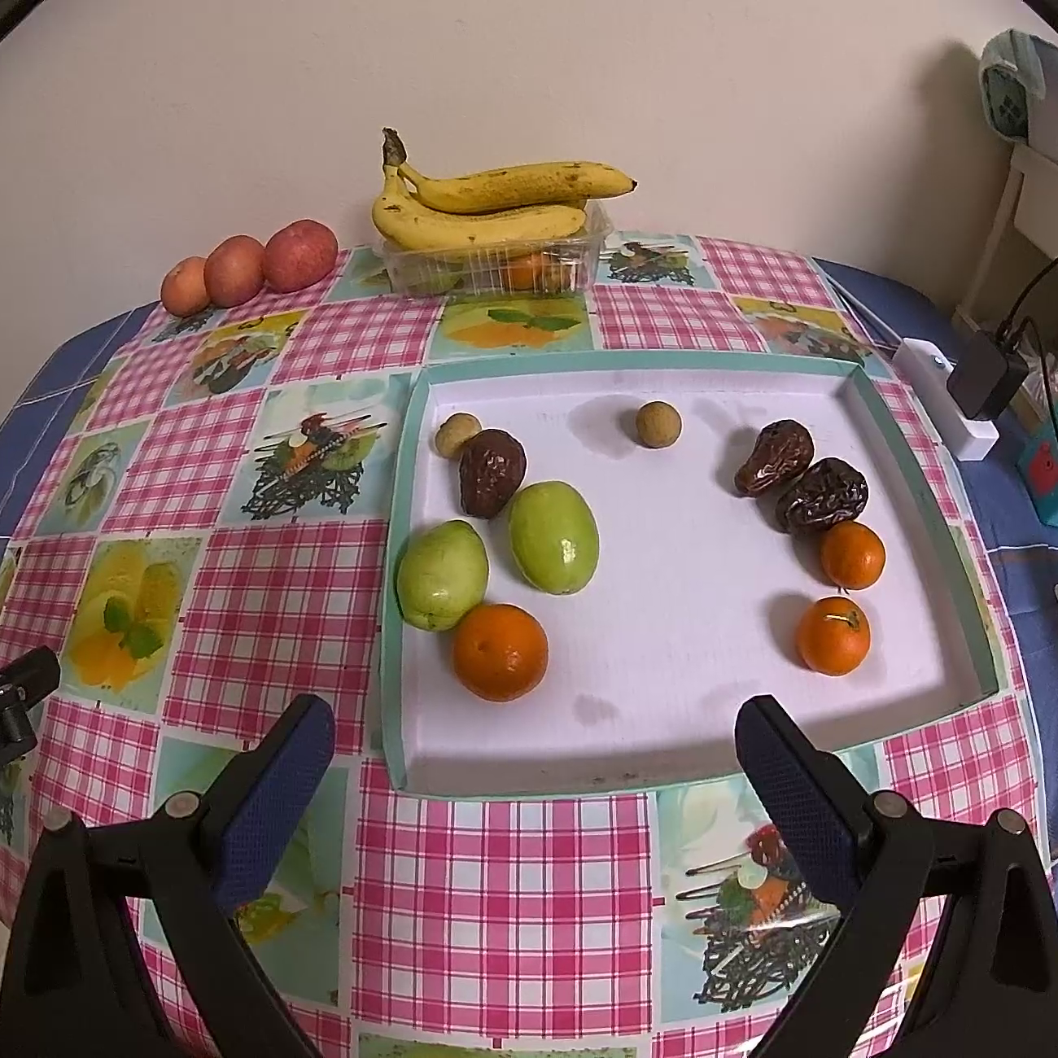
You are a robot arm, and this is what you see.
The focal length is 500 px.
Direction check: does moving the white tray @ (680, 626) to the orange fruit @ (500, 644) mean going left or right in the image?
left

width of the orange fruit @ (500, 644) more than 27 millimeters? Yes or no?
yes

